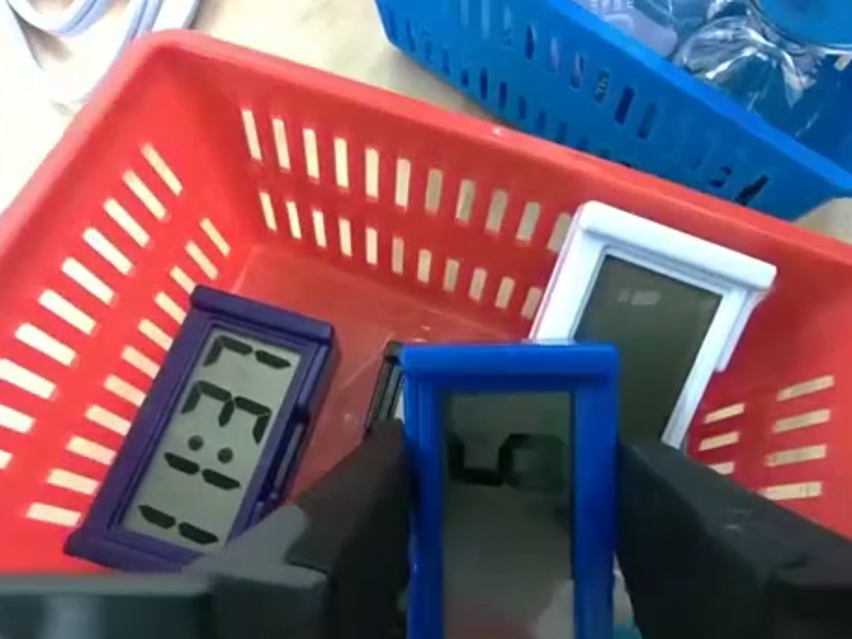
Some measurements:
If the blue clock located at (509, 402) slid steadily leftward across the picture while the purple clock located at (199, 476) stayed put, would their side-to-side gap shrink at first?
yes
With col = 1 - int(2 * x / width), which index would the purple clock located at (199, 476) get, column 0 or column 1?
column 1
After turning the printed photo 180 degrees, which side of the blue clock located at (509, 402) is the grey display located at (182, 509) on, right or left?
right
